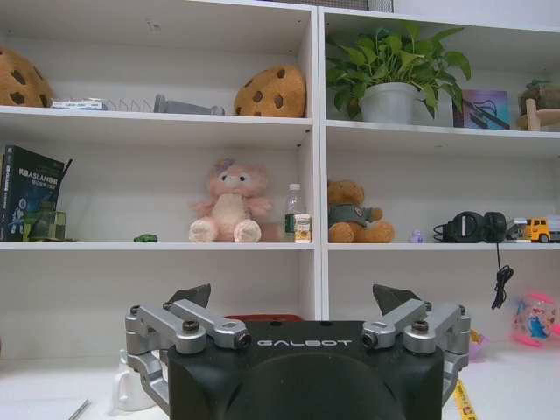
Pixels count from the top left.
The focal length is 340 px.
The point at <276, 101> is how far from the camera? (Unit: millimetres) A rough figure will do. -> 1028 millimetres.
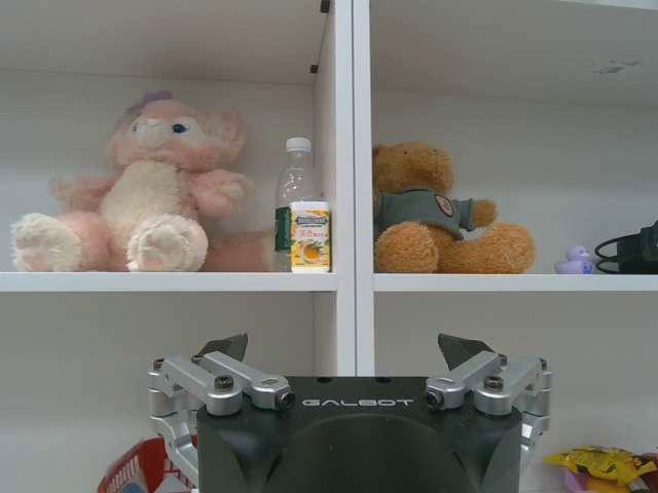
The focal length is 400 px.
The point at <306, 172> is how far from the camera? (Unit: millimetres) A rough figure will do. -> 515 millimetres.
